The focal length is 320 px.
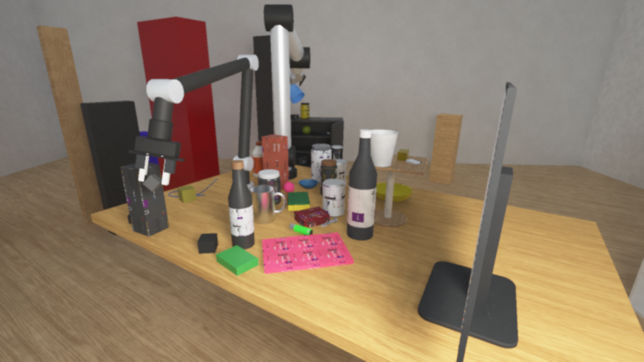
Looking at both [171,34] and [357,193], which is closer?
[357,193]

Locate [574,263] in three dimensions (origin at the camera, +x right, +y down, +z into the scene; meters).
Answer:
(0.625, 0.205, 0.785)

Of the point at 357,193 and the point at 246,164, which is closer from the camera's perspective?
the point at 357,193

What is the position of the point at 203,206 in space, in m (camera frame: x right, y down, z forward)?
(-0.412, 0.088, 1.098)

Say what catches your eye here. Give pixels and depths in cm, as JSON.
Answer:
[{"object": "can", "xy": [334, 197], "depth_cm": 100.1}, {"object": "book", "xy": [305, 253], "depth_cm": 79.6}, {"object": "monitor", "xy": [455, 277], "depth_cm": 70.8}, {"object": "box", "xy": [311, 217], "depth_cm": 95.7}]

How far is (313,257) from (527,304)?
46.2 centimetres

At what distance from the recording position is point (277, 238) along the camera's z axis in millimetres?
869

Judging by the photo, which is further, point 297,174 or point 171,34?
point 171,34

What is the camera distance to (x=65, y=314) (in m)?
1.478

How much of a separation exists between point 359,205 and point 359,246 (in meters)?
0.112

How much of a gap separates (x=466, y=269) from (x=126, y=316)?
1507mm

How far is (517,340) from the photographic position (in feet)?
1.776

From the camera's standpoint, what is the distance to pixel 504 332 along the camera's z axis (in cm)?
55.8

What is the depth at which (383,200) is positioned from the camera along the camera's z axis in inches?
45.16

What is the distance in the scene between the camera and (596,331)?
57.5 centimetres

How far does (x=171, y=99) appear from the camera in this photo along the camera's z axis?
2.418 feet

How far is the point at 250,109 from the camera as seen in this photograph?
118.0 centimetres

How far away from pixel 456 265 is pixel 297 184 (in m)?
0.743
